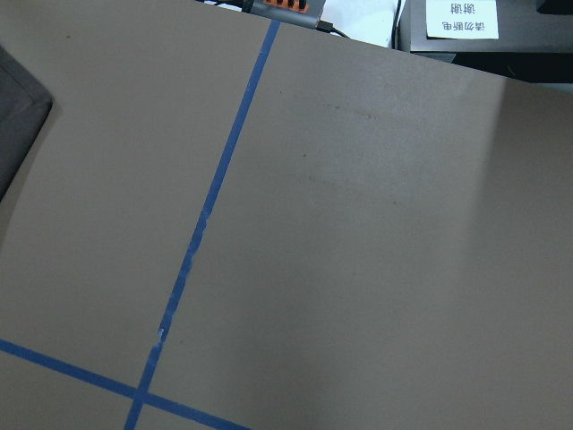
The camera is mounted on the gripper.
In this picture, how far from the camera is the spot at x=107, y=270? I'd say 40.7 cm.
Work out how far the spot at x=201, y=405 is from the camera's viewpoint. It's 37.9 cm away.
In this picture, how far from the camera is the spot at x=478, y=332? Roughly 38.0 cm.
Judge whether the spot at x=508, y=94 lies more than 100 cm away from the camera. No
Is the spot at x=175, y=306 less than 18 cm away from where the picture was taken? No
